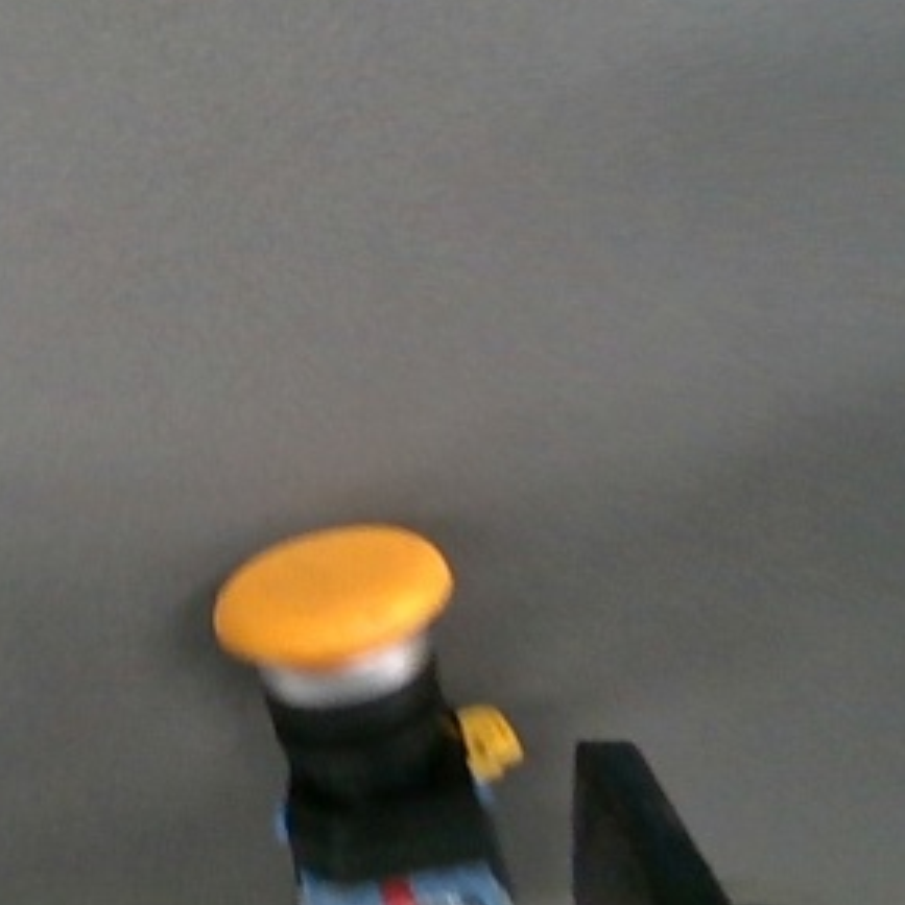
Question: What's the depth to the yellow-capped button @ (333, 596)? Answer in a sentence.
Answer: The range from the camera to the yellow-capped button @ (333, 596) is 0.197 meters.

